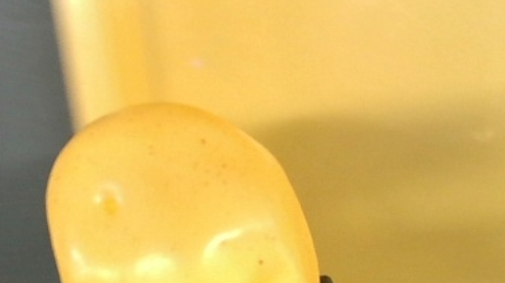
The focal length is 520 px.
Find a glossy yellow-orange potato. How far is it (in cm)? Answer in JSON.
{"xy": [181, 255], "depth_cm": 11.5}
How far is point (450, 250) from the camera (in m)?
0.236
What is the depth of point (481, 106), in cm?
22.9
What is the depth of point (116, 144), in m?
0.122
